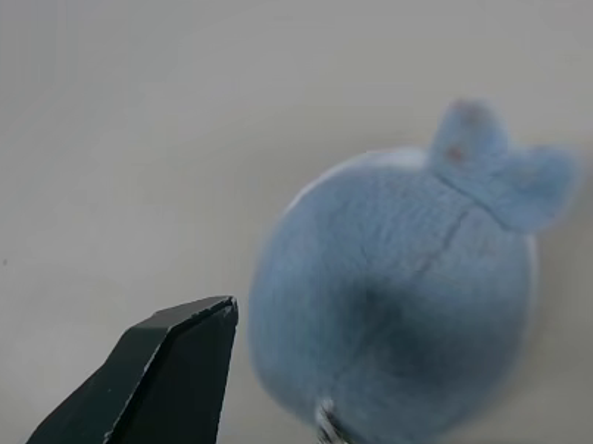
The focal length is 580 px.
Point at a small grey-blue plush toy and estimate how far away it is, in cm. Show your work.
Position in the image: (390, 302)
Edges: (284, 213), (525, 320)
Apparent span = sqrt((525 - 284)**2 + (320 - 213)**2) = 264 px
Actual span ~ 6.4 cm
Depth = focal length * actual span / apparent span = 580 * 6.4 / 264 = 14.1 cm
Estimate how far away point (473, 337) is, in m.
0.131
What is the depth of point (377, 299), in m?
0.129
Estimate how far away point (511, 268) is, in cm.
13.3
